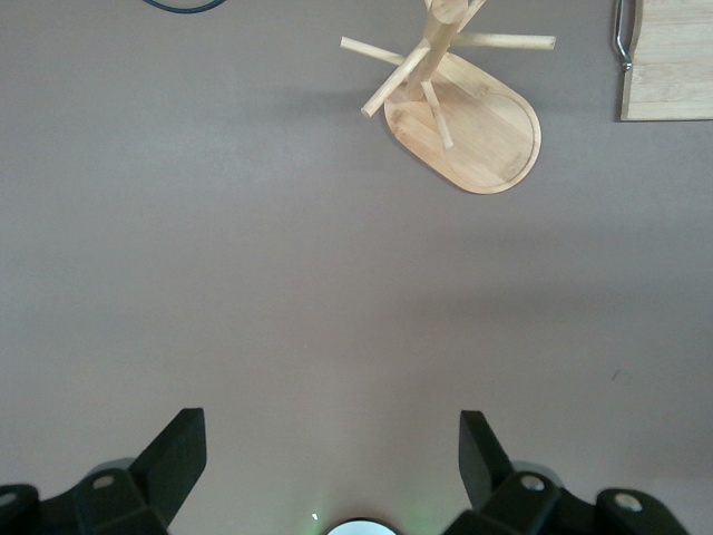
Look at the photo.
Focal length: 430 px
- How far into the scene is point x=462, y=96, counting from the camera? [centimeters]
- 55.6 cm
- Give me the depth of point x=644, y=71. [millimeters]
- 536 mm
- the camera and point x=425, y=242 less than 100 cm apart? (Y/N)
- Y
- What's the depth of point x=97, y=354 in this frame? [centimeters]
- 65.9 cm
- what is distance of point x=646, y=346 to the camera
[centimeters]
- 62.4 cm
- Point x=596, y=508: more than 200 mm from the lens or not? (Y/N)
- N
